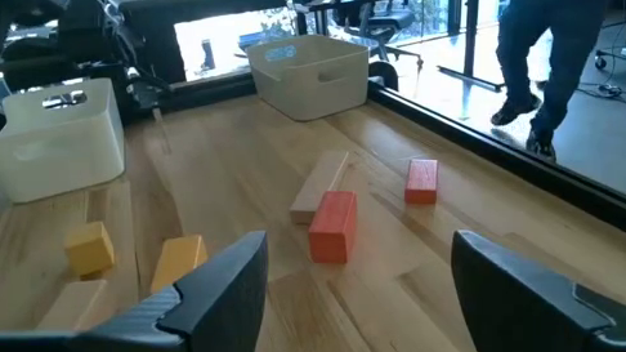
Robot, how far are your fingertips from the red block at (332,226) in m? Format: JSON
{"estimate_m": 0.220}
